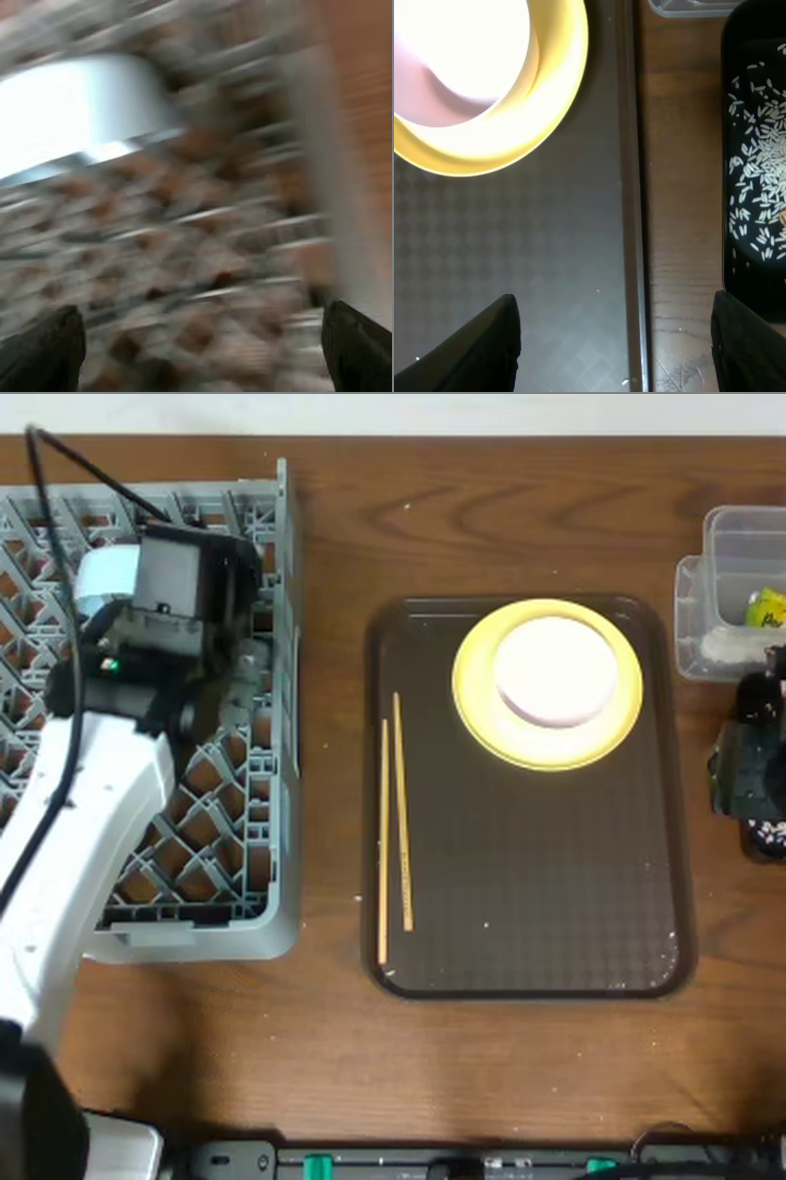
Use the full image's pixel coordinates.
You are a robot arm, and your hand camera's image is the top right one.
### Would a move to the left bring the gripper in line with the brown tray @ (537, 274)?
yes

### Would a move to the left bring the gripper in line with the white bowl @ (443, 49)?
yes

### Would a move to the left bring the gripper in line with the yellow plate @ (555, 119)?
yes

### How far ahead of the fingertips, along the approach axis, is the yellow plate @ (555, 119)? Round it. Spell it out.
eighteen centimetres

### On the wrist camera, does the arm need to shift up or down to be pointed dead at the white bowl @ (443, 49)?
up

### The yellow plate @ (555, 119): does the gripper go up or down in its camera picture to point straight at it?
up

